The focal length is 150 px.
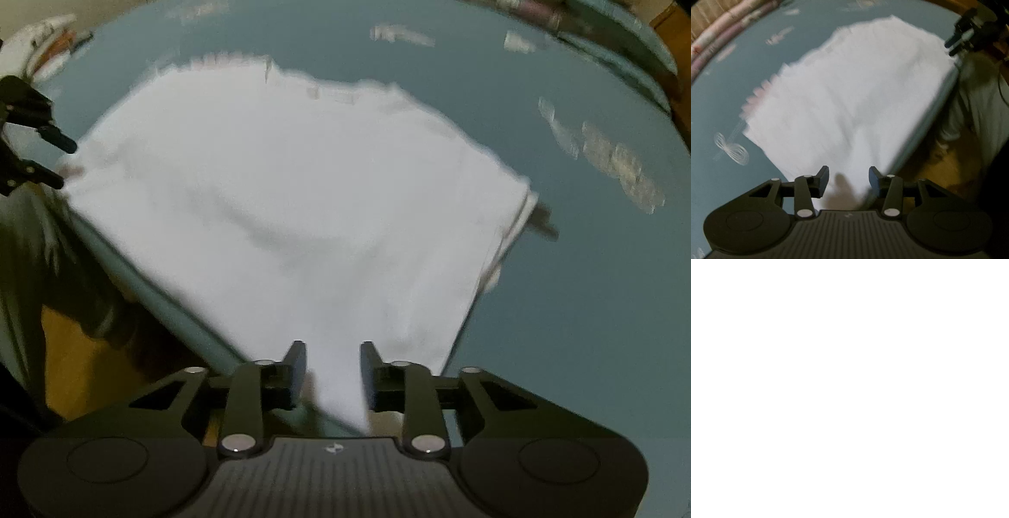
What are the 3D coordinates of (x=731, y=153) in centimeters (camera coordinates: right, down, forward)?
(-24.6, 3.9, 24.0)

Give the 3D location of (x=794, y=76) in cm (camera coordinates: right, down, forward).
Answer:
(-11.5, -12.7, 29.2)

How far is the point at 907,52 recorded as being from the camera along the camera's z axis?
283 millimetres

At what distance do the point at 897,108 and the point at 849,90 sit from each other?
0.088m

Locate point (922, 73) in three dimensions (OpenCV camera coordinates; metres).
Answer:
(0.154, -0.125, 0.255)

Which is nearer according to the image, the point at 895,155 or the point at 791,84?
the point at 895,155

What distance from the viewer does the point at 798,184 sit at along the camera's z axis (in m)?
0.092

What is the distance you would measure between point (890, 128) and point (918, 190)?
146 millimetres

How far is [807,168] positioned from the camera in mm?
203

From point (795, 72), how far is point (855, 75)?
0.462 feet

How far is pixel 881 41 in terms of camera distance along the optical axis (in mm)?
307

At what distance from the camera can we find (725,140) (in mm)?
257

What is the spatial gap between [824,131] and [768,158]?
110 mm

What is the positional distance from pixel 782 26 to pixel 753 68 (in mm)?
282

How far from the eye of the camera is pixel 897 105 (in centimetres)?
23.1

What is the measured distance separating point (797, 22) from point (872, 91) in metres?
0.501

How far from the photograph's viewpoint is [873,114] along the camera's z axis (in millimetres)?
229

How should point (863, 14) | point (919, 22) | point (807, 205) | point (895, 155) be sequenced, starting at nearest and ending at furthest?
point (807, 205) < point (895, 155) < point (919, 22) < point (863, 14)

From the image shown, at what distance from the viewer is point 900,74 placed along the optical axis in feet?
0.840

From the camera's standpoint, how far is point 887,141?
210mm

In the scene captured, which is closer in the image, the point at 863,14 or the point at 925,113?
the point at 925,113

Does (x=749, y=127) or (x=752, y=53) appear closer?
(x=749, y=127)

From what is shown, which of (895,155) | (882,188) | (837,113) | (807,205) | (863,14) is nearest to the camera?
(807,205)
